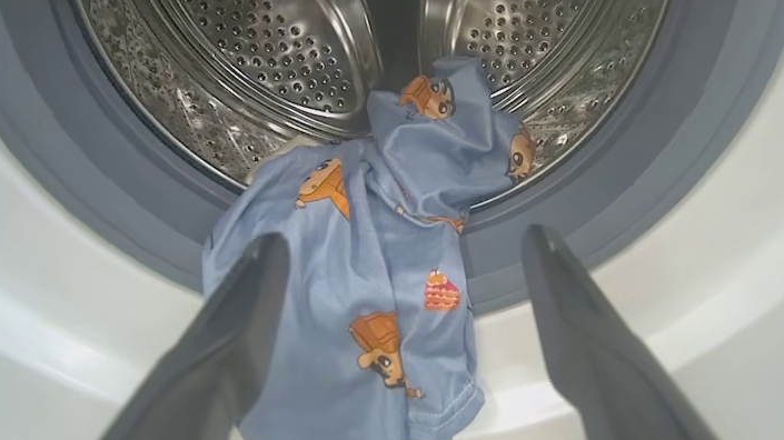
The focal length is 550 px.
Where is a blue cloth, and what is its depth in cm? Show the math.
Position in the image: (368, 401)
Edge pixels: (250, 186), (472, 326)
Size in pixels = sqrt((472 - 250)^2 + (326 - 186)^2) = 262 px
Actual size: about 13.6 cm
Distance = focal length * actual size / size in pixels = 550 * 13.6 / 262 = 28.5 cm
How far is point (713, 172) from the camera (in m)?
0.259
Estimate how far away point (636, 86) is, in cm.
29.9
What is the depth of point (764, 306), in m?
0.281
